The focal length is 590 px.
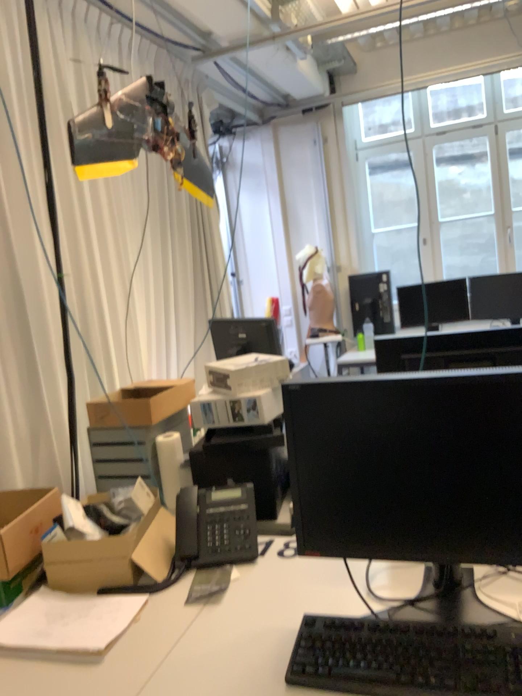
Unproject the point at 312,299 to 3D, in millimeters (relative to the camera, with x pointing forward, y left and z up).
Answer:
(4980, -430, 399)

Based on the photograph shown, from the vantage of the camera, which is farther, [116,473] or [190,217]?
[190,217]

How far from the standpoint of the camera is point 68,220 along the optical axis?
272cm

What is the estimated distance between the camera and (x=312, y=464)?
119cm

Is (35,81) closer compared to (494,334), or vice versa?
(494,334)

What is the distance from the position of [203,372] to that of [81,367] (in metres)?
0.88

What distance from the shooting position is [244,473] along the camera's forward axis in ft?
6.23

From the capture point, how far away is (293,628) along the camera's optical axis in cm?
121

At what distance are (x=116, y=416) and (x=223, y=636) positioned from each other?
40.9 inches

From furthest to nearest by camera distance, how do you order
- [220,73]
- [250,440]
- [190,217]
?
[220,73] → [190,217] → [250,440]

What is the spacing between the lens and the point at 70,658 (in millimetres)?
1189

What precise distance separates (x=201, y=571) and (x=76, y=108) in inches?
75.7

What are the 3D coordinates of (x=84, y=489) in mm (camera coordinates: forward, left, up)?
(2160, 656, -529)

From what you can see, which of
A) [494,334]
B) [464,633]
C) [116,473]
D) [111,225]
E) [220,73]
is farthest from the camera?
[220,73]

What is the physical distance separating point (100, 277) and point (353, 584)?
194 centimetres

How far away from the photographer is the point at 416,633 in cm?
109

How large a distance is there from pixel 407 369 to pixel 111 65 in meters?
2.01

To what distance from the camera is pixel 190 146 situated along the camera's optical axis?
2240 mm

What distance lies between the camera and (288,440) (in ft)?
3.92

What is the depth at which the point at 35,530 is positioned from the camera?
1.58m

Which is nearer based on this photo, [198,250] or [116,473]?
[116,473]

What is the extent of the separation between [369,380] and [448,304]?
396 cm

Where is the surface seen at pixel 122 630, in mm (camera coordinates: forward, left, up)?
(1261, 301, -613)
